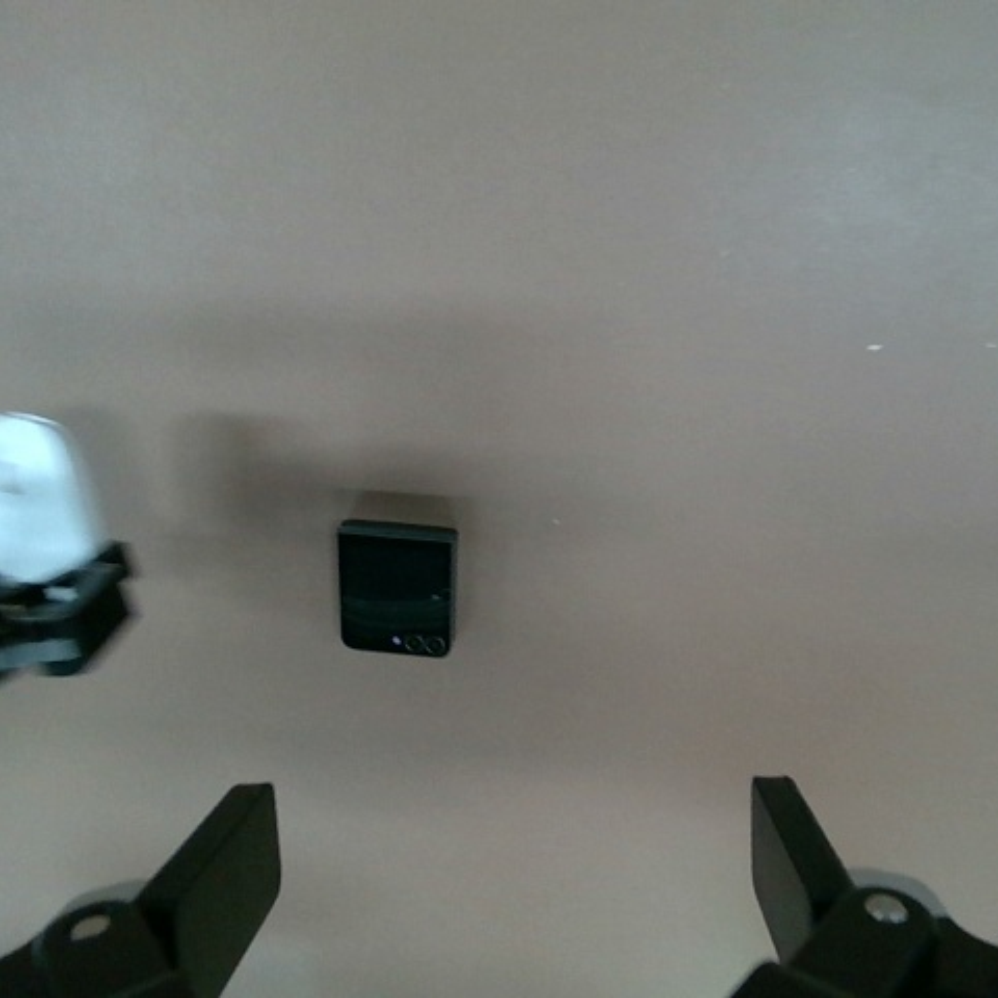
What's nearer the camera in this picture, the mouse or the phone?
mouse
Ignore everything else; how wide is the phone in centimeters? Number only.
7.0
